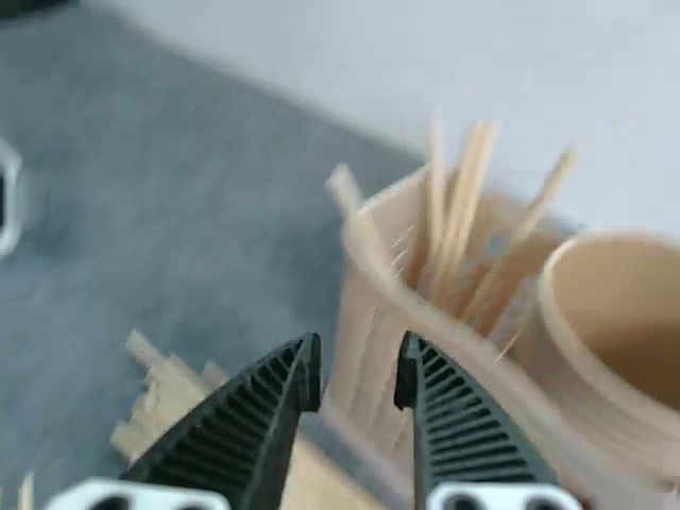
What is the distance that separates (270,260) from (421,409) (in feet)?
0.932

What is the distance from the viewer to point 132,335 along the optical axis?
311 millimetres

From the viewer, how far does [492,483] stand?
0.261 feet

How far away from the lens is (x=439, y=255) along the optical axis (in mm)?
221

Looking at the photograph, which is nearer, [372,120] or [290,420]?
[290,420]

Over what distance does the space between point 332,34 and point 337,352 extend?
0.332 metres

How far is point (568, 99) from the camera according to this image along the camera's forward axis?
374 mm

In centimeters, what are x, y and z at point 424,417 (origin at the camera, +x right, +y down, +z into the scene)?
(1.4, 3.2, 9.5)

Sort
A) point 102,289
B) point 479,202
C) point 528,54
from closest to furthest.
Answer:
point 479,202, point 102,289, point 528,54

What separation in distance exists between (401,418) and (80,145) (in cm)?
38.2

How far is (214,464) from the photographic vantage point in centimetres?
8.2

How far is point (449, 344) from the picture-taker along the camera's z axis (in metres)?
0.158

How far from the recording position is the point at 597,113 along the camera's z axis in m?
0.370

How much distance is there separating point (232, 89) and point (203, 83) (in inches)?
1.27

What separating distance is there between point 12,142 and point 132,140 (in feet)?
0.324

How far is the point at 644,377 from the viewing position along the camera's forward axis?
18.6 centimetres

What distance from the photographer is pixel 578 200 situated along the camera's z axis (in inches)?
16.66

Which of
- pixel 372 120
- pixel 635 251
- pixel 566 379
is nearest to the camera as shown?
pixel 566 379

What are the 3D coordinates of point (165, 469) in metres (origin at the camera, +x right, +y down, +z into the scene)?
(-0.031, 0.035, 0.079)

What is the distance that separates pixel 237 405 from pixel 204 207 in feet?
1.073

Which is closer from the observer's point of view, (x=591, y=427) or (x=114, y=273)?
(x=591, y=427)

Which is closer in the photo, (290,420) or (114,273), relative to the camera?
(290,420)

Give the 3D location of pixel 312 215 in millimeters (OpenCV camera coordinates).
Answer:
(-34, -35, 411)
